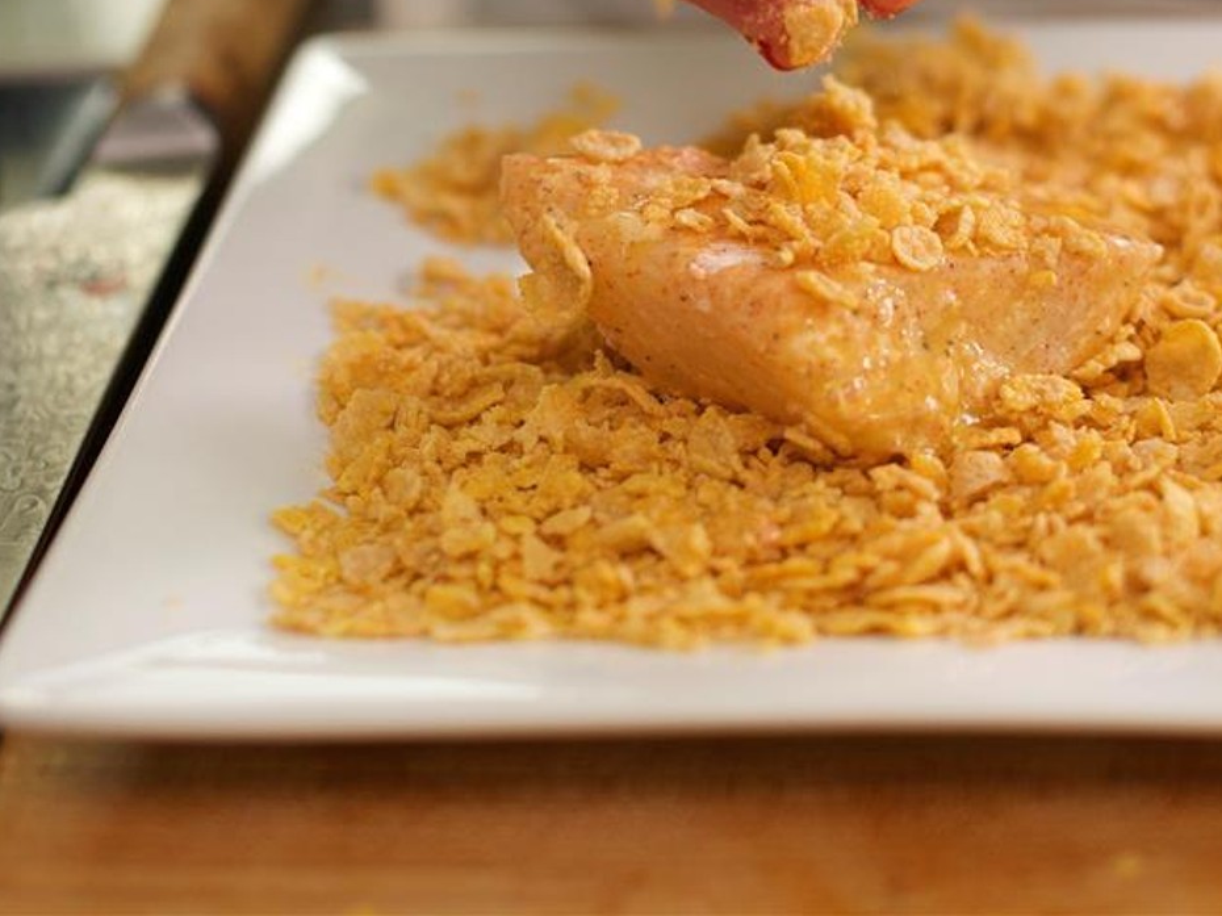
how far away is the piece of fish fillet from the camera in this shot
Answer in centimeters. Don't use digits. Forty-nine centimetres
